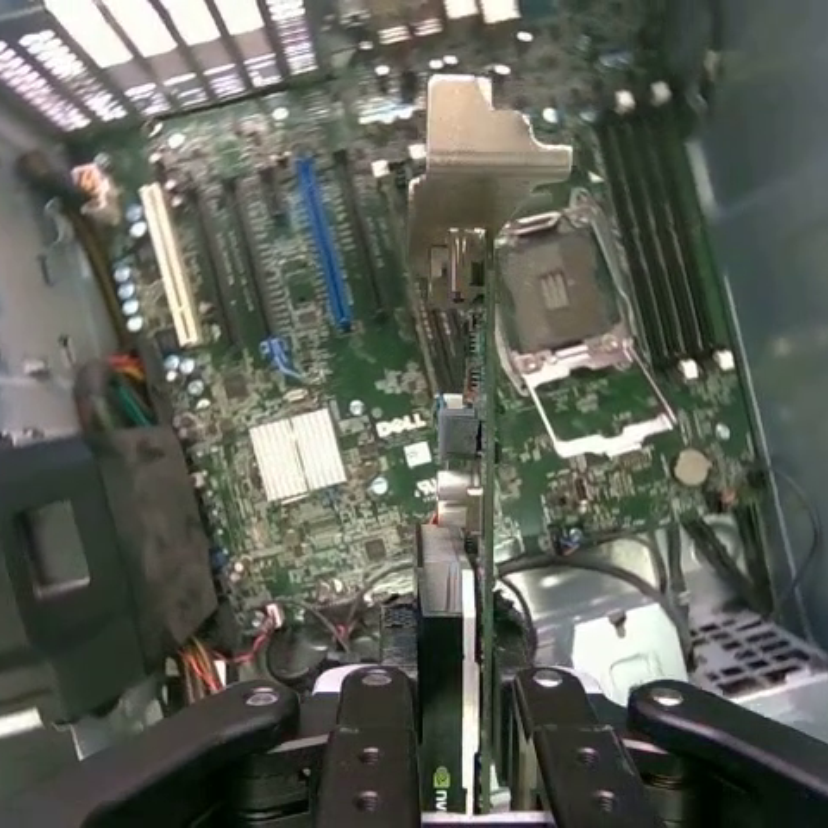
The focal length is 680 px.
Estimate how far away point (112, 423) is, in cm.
30.4
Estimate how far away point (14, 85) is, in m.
0.300
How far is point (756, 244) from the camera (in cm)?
33.7
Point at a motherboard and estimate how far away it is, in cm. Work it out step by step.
Position in the image: (309, 363)
Edges: (153, 351), (703, 231)
Apparent size = sqrt((703 - 153)^2 + (351 - 231)^2) = 563 px
Real size ≈ 30.9 cm
Distance = focal length * real size / apparent size = 680 * 30.9 / 563 = 37.3 cm
